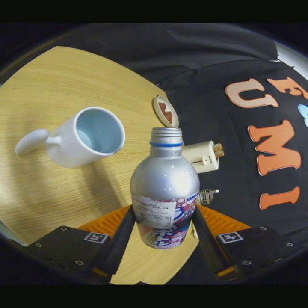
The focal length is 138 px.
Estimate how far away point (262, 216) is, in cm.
56.6
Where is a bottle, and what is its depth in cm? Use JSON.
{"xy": [165, 188], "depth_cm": 10.6}
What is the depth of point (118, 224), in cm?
10.2
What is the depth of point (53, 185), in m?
0.157
